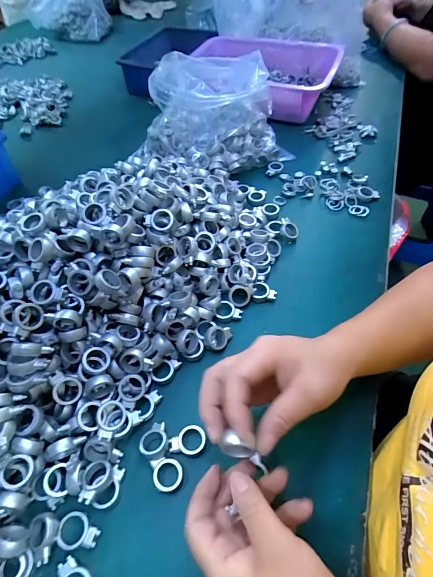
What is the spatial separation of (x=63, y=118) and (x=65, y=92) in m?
0.10

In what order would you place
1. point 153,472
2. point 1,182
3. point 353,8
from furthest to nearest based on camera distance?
point 353,8
point 1,182
point 153,472

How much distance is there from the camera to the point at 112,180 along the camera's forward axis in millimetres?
426

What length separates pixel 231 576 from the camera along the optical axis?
0.648ft

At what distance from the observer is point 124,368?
0.34 metres

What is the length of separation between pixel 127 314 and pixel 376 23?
0.84 meters

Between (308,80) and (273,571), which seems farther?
(308,80)

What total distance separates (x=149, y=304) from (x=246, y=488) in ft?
0.68

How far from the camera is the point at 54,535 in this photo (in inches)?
10.54

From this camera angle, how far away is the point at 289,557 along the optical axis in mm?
193

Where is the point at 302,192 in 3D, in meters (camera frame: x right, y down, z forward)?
(0.136, -0.151, 0.526)

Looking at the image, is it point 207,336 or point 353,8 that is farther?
point 353,8

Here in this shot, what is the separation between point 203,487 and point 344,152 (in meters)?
0.55

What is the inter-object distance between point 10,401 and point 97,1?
1221 mm

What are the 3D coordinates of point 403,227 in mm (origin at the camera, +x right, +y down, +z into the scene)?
(309, -101, 551)

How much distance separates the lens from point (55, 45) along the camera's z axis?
35.88 inches

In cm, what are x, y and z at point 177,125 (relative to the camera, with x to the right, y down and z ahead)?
(-6.2, -26.1, 53.1)

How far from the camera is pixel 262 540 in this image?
20.2 cm

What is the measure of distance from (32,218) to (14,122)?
0.53 m

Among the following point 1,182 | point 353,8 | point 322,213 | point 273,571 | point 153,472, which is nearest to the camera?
point 273,571

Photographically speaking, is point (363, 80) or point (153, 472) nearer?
point (153, 472)

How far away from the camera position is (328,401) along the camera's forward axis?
251mm

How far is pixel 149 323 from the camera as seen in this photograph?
356mm
